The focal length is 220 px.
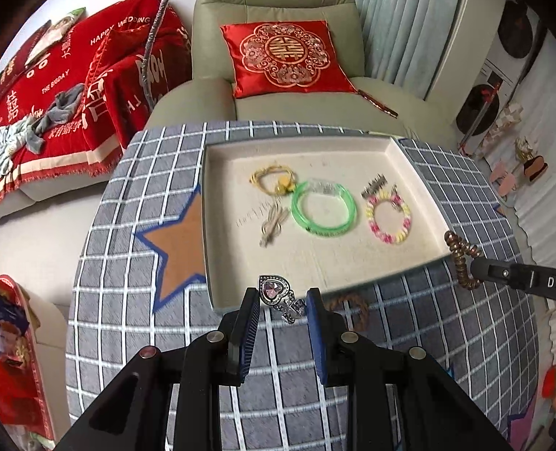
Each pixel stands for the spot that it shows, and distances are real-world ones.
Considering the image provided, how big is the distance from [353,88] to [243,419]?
0.890 m

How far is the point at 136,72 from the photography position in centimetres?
50.9

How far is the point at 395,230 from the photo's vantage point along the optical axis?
25.2 centimetres

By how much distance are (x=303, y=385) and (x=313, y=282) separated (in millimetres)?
101

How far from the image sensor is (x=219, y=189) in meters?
0.268

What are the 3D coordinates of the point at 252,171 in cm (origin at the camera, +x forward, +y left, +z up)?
(28.7, 3.3, 7.1)

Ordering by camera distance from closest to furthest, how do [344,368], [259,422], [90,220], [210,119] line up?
1. [344,368]
2. [259,422]
3. [210,119]
4. [90,220]

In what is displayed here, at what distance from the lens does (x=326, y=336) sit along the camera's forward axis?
2.97 inches

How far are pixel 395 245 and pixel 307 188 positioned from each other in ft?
0.419

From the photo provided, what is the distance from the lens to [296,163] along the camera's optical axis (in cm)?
29.9

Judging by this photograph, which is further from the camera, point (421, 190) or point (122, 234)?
point (421, 190)

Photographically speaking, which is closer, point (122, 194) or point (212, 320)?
point (212, 320)

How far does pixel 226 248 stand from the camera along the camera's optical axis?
0.746ft

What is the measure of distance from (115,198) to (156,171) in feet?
0.242

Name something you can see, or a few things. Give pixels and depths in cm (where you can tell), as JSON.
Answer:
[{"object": "tray", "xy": [317, 265], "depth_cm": 22.3}, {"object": "ring", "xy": [277, 292]}]

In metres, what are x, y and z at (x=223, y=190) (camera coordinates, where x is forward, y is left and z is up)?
(0.268, 0.067, 0.044)

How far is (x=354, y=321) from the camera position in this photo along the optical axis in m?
0.196

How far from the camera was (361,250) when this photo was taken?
9.24 inches
